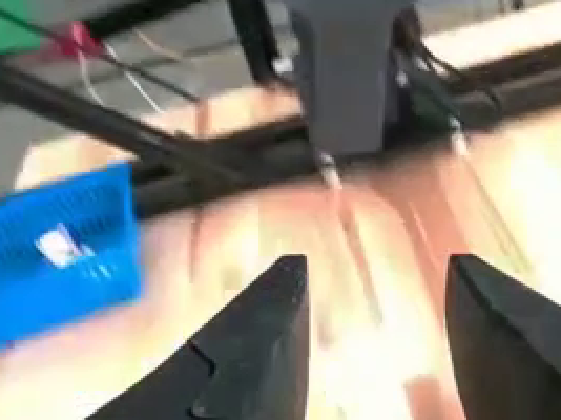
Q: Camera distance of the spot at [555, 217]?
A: 18.2 inches
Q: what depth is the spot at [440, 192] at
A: 20.4 inches
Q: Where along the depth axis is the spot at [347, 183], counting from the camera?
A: 21.9 inches
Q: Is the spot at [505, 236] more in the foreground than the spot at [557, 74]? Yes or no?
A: Yes
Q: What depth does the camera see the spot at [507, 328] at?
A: 3.1 inches
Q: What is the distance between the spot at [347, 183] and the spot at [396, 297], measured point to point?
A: 5.3 inches
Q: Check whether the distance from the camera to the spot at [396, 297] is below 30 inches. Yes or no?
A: Yes
